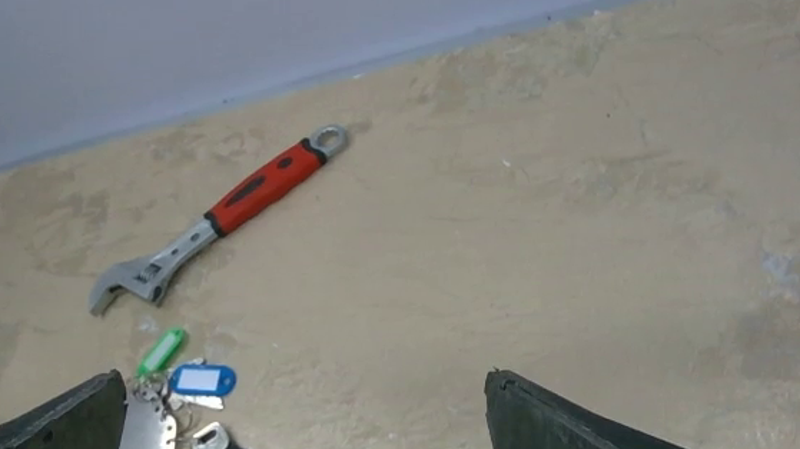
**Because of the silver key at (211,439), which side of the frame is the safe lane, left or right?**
Right.

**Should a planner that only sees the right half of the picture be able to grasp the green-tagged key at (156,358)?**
No.

